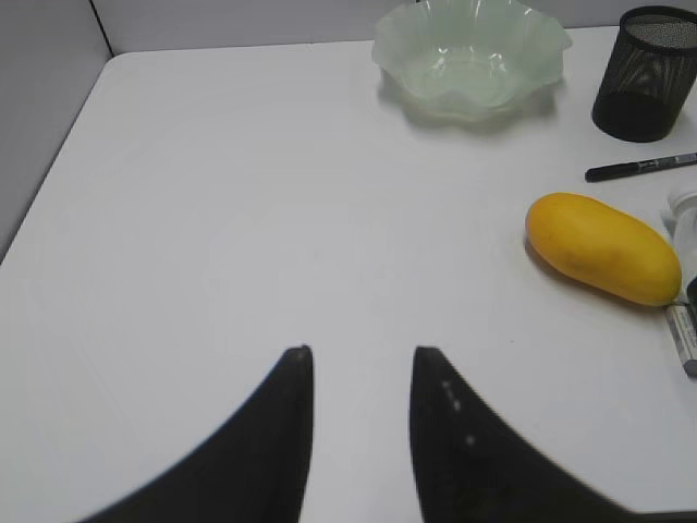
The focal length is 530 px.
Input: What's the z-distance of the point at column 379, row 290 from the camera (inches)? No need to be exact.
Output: 17 in
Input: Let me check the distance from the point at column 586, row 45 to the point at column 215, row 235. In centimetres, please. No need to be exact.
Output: 51 cm
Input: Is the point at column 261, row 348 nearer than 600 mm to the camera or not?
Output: Yes
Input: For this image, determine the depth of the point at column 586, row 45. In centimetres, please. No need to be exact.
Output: 66 cm
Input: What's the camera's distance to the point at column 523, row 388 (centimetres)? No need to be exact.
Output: 37 cm
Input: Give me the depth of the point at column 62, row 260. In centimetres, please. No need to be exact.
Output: 46 cm
